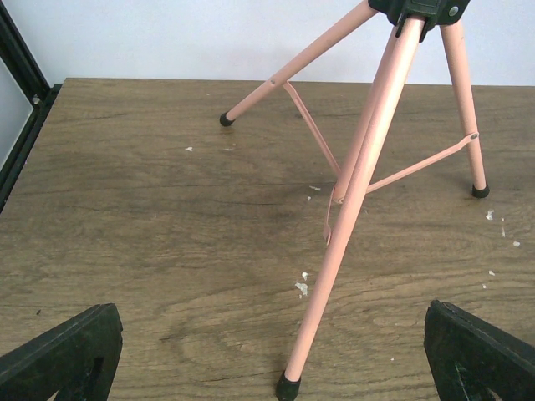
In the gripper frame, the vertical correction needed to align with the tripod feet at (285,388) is nineteen centimetres down.
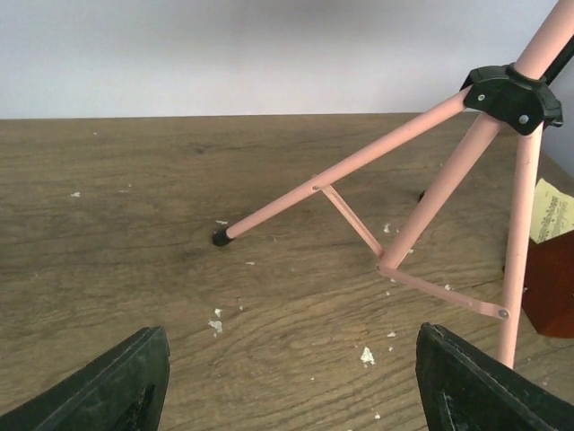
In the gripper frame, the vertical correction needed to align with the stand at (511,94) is five centimetres up.
